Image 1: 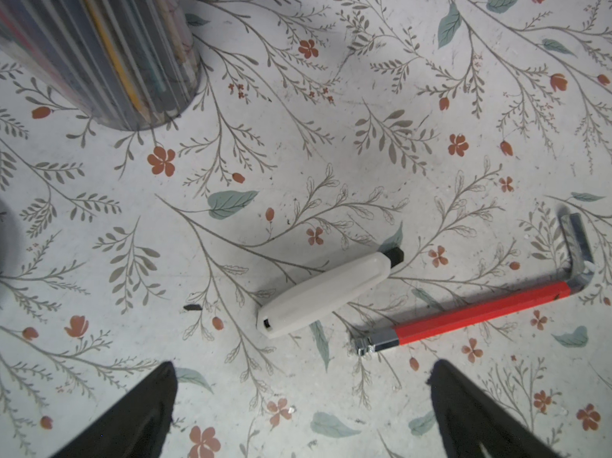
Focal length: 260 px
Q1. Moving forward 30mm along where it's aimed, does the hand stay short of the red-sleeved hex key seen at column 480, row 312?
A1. Yes.

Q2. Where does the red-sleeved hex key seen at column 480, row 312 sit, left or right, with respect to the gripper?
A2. Right.

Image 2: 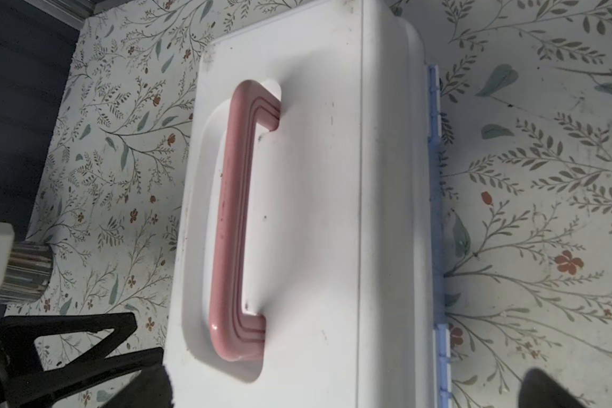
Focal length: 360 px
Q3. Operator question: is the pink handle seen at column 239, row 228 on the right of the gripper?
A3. No.

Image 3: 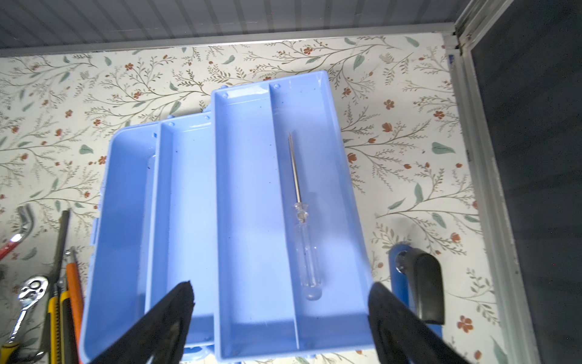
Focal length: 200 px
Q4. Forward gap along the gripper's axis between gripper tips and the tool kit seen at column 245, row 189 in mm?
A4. 118mm.

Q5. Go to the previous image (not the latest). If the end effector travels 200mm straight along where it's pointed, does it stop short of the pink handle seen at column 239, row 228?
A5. No.

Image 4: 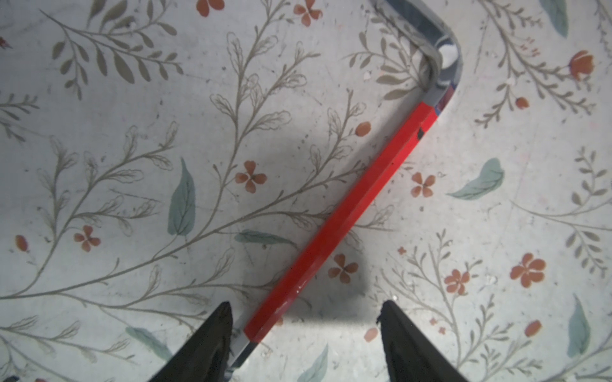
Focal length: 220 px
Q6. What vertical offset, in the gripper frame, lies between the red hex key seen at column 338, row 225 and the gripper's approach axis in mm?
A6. Up by 32mm.

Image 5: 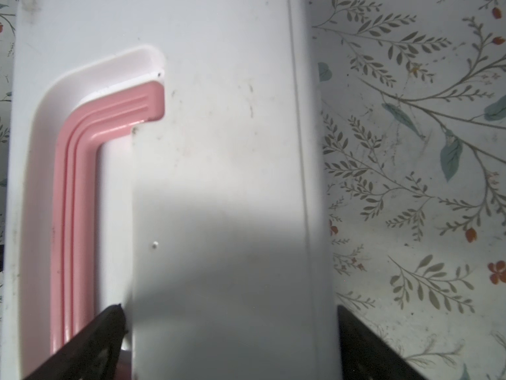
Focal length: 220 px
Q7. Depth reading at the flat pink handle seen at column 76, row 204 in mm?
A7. 95mm.

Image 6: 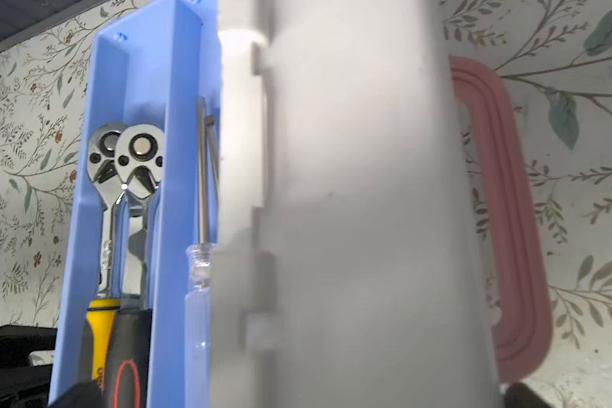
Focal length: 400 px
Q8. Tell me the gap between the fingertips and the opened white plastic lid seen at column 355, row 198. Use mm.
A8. 50mm.

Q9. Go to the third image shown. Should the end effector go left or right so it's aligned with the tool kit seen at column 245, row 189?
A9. Left.

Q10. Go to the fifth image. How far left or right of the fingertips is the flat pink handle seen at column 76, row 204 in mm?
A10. Left by 64mm.

